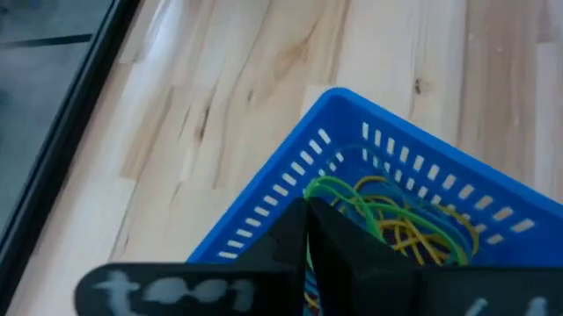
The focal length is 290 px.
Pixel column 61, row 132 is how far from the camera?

Roughly 27.2 centimeters.

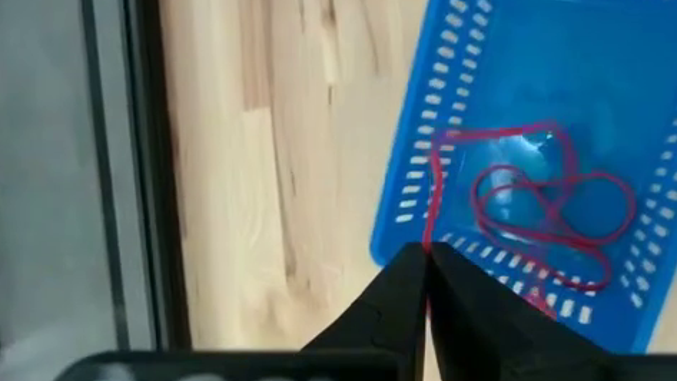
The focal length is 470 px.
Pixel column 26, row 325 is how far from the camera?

Roughly 220.4 centimeters.

